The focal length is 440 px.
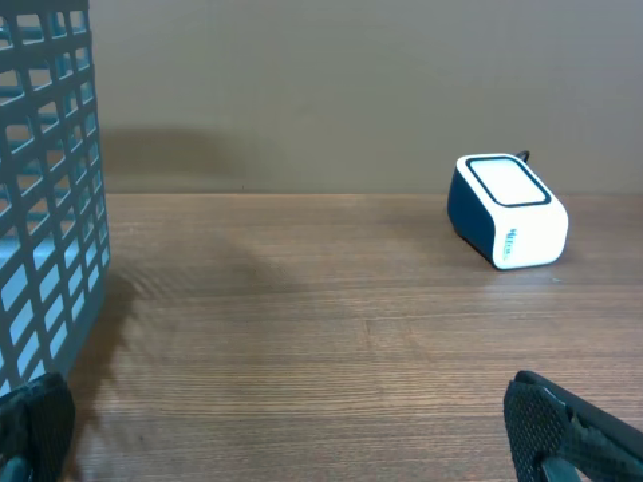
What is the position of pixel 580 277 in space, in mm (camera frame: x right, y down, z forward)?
(270, 39, 470)

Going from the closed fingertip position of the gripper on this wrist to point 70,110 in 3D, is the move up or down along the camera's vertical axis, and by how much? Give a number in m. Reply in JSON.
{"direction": "up", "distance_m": 0.118}

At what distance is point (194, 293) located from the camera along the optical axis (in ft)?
1.344

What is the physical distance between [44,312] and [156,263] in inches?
8.14

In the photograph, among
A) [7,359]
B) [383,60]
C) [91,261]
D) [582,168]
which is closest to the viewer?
[7,359]

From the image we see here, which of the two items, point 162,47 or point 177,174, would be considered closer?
point 162,47

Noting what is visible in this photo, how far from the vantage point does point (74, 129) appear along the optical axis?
27.6 centimetres

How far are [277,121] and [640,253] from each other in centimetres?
46.2

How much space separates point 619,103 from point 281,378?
58.8 cm

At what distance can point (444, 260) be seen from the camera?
0.486 meters

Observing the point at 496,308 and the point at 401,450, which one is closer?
the point at 401,450

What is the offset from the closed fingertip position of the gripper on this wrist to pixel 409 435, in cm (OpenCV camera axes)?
(6.5, 9.5, 19.5)

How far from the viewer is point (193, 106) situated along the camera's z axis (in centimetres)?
55.7

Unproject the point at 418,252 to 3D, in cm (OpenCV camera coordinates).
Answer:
(10.8, 1.3, 49.7)

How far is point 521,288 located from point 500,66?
297mm

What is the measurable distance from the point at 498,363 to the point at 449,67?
14.98 inches

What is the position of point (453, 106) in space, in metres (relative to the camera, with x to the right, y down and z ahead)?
(0.174, -0.178, 0.588)

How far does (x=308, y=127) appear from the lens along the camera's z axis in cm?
58.6

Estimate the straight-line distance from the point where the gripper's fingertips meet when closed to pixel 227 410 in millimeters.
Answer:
227

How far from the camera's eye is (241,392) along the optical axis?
31.1 cm

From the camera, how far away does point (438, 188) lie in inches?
25.51

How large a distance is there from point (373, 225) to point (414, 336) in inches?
7.90

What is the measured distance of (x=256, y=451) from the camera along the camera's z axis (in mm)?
272

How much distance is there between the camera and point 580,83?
0.587 meters

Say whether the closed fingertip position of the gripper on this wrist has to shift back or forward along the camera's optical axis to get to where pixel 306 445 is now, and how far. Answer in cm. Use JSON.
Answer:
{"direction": "forward", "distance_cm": 18.4}

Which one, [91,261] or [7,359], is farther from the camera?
[91,261]

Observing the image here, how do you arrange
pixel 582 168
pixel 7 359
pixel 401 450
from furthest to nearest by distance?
pixel 582 168 → pixel 401 450 → pixel 7 359
